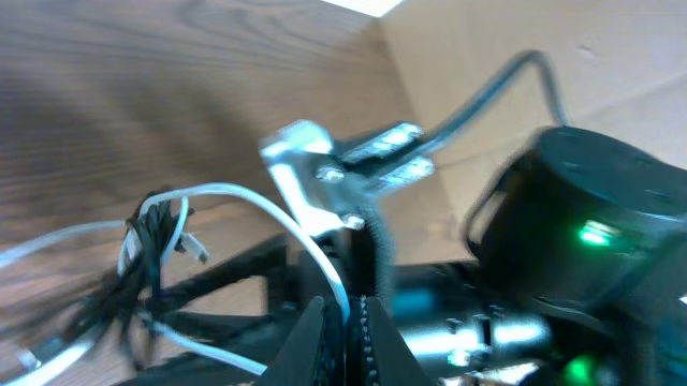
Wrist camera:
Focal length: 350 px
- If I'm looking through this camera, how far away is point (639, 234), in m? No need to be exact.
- 0.11 m
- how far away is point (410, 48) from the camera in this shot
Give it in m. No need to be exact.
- 0.84 m
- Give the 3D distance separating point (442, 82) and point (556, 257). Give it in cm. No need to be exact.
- 77 cm
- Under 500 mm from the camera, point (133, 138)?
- yes
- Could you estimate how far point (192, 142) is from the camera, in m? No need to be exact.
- 0.39 m
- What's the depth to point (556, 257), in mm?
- 124 mm
